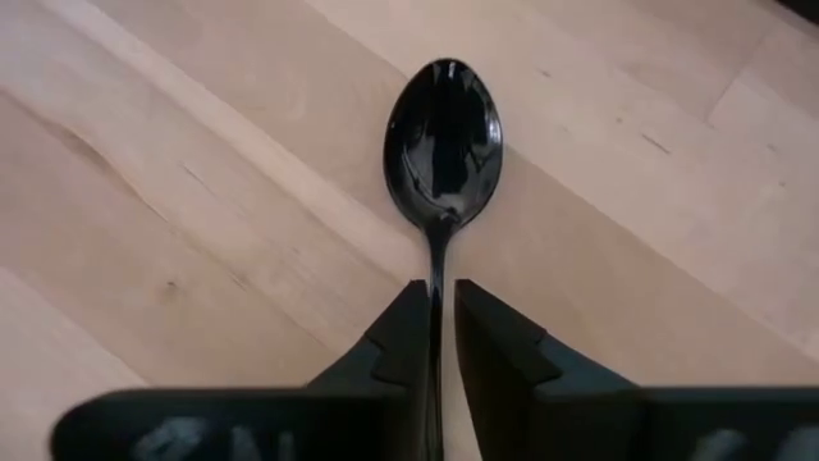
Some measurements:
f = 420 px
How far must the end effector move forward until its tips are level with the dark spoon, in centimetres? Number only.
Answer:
3.8
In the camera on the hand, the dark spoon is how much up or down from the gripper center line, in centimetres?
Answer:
up 3.6
